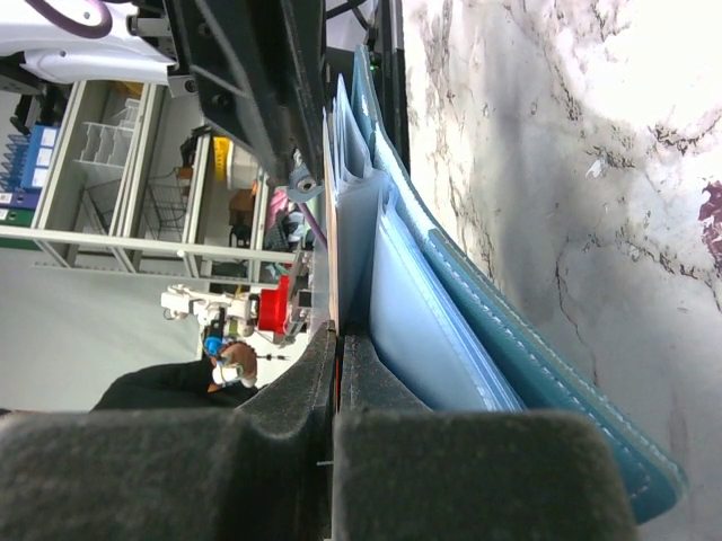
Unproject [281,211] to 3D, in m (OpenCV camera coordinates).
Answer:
(-0.419, -0.315, 2.232)

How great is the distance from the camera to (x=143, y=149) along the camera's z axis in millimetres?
2195

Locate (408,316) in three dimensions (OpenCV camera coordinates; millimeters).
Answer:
(9, 9, 94)

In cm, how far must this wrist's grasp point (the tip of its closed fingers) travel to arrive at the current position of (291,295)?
88.2

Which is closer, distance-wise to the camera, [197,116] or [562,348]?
[562,348]

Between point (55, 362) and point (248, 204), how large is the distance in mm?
1352

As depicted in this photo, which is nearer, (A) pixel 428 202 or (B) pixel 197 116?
(A) pixel 428 202

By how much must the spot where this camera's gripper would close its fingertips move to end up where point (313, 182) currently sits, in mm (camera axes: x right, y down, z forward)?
(-16, -58, 37)

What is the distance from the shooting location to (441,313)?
0.085 metres

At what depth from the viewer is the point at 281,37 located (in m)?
0.171

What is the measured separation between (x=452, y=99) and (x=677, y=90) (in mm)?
168

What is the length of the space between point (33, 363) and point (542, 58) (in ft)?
9.533

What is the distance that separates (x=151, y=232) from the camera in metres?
2.308

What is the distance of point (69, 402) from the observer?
7.681 feet

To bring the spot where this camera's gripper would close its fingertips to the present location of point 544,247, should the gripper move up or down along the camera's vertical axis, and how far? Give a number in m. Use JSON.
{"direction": "up", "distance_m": 0.030}

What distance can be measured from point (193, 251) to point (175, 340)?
747 mm

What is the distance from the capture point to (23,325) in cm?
237.7

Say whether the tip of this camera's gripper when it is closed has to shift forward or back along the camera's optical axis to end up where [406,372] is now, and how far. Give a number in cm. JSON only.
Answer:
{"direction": "back", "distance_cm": 5.3}

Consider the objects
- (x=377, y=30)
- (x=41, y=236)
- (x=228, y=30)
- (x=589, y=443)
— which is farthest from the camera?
(x=41, y=236)

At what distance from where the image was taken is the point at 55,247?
2064 mm

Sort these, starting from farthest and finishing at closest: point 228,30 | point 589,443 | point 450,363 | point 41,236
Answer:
point 41,236, point 228,30, point 450,363, point 589,443

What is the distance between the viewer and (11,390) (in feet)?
7.523

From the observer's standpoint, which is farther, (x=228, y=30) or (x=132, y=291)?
(x=132, y=291)

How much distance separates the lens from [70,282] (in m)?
2.483

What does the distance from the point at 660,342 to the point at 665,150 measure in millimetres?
55

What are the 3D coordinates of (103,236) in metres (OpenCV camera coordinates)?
(-1.181, -0.170, 1.980)

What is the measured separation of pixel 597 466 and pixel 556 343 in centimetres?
14.4
